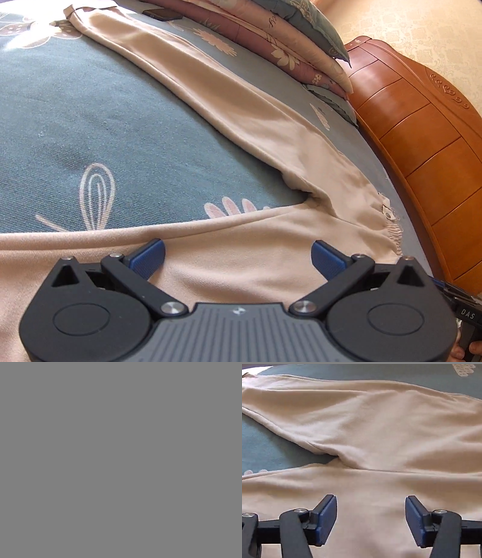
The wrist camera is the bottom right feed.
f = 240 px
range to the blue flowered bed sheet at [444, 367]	23 in
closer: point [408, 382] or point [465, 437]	Point [465, 437]
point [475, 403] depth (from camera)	15 in
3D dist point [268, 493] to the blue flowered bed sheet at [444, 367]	21 in
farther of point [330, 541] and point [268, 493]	Point [268, 493]
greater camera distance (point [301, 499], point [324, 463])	Point [324, 463]
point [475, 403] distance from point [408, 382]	7 in
